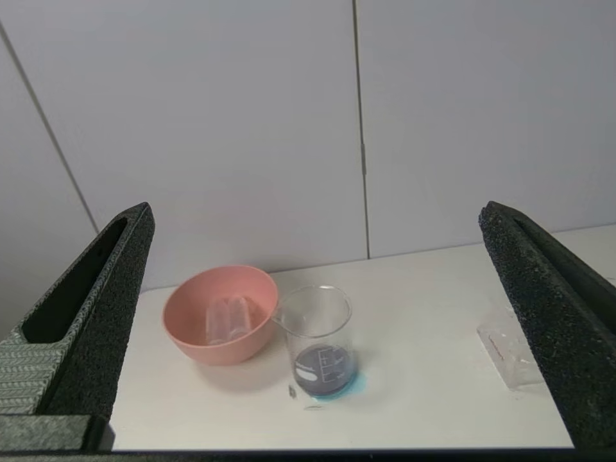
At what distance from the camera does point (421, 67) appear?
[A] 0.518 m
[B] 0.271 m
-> A
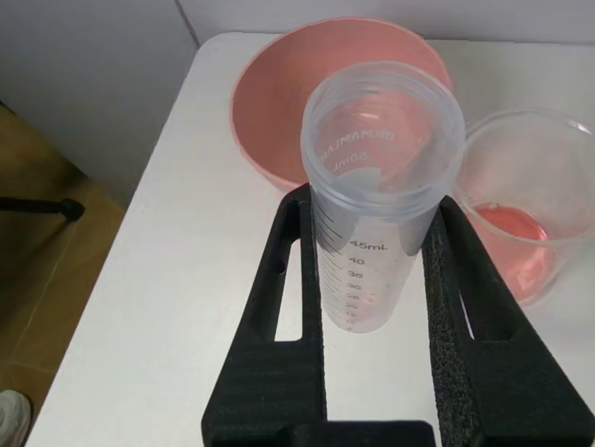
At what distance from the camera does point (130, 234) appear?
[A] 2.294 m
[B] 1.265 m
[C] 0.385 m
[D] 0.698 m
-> C
